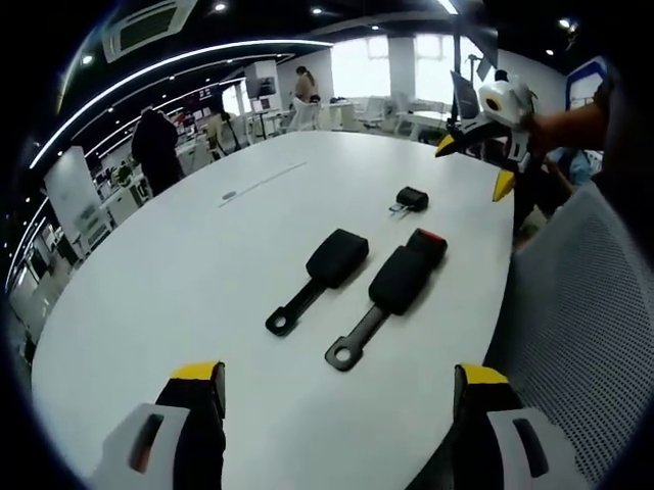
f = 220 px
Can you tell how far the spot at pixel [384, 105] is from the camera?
302.1 centimeters.
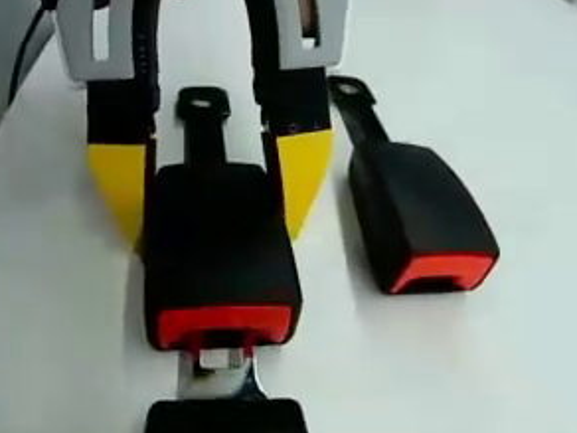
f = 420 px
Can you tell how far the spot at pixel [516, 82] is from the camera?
37.0 centimeters.
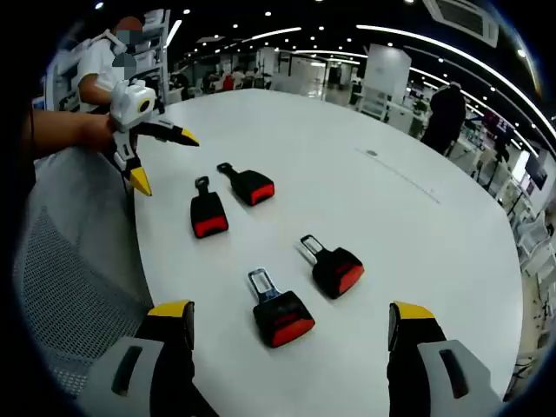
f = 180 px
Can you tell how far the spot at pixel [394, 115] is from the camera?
238.8 centimeters.
